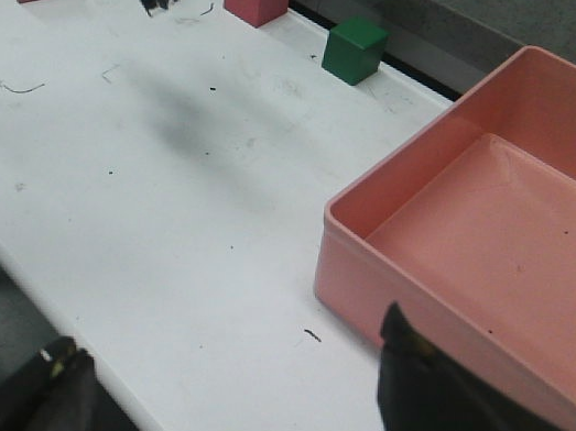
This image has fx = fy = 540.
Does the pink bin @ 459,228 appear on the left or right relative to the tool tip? right
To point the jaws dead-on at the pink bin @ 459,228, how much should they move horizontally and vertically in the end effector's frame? 20.9 cm to the right / 10.6 cm down
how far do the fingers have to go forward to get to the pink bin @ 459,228 36.5 cm
